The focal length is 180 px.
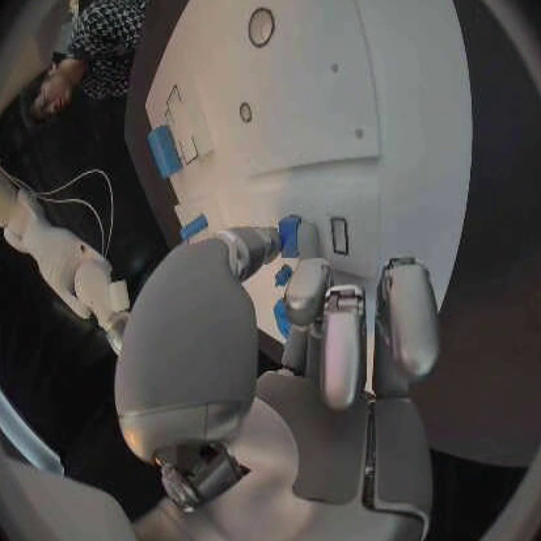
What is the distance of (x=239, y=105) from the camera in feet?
0.367

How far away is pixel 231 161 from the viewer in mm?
155

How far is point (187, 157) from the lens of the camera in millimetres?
168

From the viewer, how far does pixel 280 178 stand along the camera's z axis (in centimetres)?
12.9

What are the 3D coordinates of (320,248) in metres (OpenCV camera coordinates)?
(0.037, -0.013, 0.130)

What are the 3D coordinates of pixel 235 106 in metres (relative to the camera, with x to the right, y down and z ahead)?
(-0.028, -0.102, 0.115)

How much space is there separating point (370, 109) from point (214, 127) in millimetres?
138

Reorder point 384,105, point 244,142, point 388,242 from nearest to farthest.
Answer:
point 384,105
point 388,242
point 244,142

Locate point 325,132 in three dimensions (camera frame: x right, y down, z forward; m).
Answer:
(0.031, -0.062, 0.086)

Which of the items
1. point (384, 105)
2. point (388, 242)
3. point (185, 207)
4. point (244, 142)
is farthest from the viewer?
point (185, 207)

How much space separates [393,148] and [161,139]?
261mm

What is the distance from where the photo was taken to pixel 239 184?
16.3 centimetres

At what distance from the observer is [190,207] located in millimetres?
255

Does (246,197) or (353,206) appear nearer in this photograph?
(353,206)

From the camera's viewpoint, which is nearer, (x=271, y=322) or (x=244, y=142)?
(x=244, y=142)

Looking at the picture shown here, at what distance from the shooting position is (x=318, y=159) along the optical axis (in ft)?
0.317

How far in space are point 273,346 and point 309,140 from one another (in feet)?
1.114

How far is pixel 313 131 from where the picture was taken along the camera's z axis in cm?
9.0

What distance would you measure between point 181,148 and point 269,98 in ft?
0.434

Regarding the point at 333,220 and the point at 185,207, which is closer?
the point at 333,220

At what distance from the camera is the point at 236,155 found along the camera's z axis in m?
0.146

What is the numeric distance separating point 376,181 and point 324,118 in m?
0.041

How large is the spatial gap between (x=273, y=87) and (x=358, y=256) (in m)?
0.105
